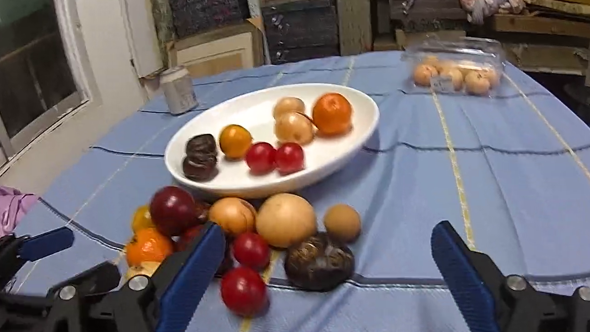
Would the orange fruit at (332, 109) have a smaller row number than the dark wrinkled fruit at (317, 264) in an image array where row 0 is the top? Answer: yes
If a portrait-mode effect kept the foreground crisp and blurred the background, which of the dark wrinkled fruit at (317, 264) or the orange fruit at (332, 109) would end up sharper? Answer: the dark wrinkled fruit
